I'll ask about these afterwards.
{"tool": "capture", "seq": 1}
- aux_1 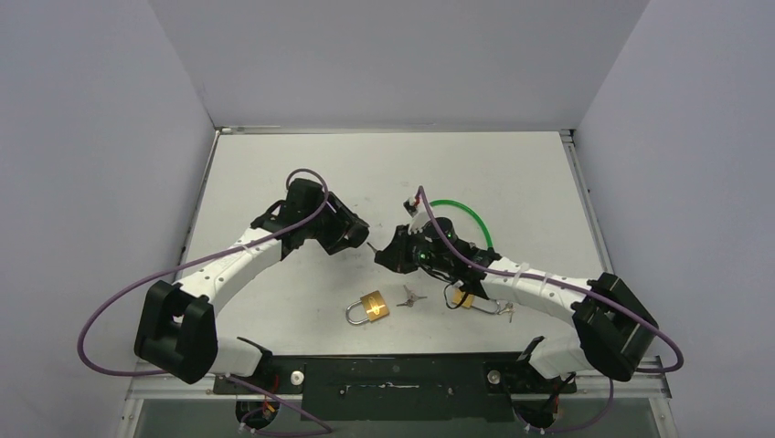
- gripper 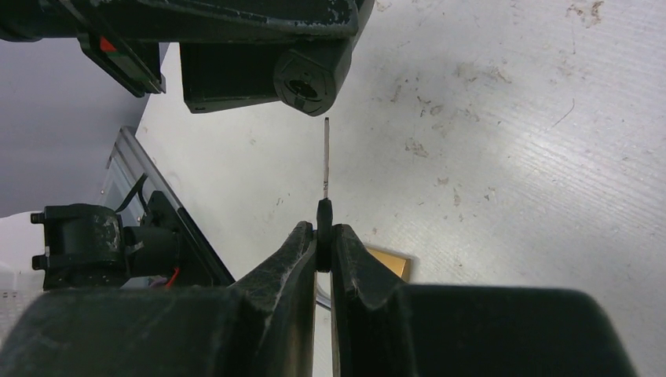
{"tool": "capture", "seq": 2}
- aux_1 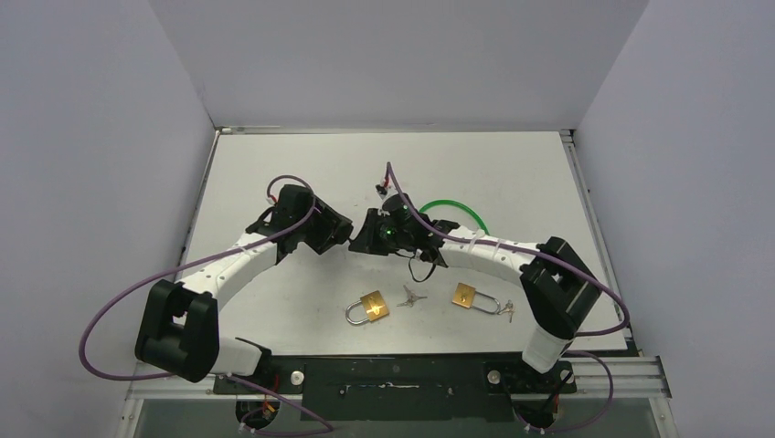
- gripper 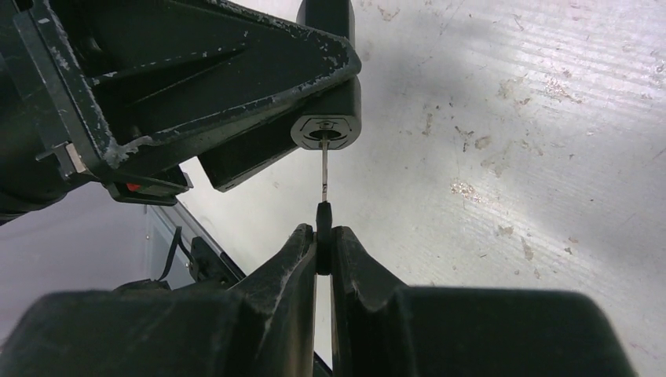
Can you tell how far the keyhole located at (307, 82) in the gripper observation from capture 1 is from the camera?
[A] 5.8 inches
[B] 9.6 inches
[A] 5.8 inches
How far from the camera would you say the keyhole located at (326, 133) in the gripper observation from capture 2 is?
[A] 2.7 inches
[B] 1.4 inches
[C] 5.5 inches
[C] 5.5 inches
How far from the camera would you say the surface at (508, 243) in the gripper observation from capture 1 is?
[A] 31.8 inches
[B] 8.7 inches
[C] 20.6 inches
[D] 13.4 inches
[B] 8.7 inches
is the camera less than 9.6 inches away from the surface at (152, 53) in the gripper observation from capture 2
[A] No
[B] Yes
[B] Yes
